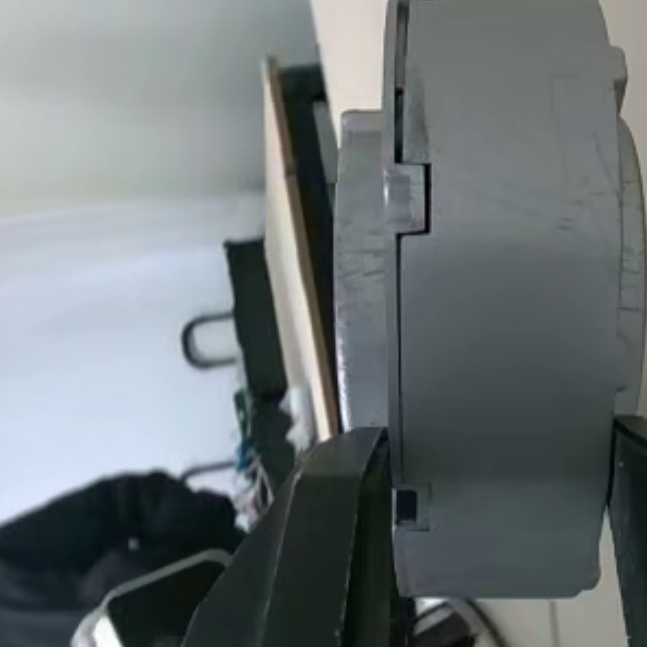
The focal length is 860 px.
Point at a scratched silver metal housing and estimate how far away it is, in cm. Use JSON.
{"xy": [486, 194], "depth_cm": 9.2}
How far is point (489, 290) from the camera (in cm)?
9.2
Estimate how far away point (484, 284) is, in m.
0.092
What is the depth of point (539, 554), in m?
0.102
